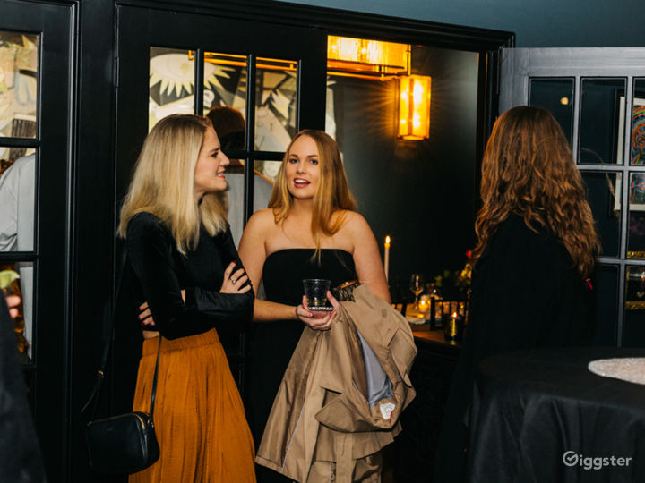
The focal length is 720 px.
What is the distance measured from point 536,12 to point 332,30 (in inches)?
45.8

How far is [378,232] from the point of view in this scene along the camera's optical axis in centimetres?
638

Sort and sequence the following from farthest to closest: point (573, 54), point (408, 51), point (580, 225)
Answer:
point (408, 51)
point (573, 54)
point (580, 225)

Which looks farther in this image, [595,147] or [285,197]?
[595,147]

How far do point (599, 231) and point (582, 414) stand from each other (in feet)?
6.97

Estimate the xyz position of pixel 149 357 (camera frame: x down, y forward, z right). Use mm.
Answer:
(374, 2314, -558)

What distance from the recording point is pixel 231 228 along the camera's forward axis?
3076 mm

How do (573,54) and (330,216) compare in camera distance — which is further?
(573,54)

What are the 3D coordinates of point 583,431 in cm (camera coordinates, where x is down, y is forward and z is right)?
(39, 146, 53)

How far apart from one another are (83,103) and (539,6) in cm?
231

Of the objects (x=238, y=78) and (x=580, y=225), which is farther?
(x=238, y=78)

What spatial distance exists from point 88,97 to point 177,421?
4.28 feet

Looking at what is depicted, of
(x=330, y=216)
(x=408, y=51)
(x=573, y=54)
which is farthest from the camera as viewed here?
(x=408, y=51)

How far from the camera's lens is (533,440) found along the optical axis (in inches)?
60.0

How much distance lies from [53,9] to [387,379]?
1.85 meters

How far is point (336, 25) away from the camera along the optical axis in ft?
10.4

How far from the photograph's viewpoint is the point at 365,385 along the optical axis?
7.71ft

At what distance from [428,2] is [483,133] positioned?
69 cm

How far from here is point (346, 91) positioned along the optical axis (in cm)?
632

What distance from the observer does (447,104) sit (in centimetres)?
645

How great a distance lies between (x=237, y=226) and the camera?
10.1 ft

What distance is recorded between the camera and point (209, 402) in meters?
2.32

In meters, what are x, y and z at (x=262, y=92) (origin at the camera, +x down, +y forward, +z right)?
(-0.64, 3.07, -0.25)
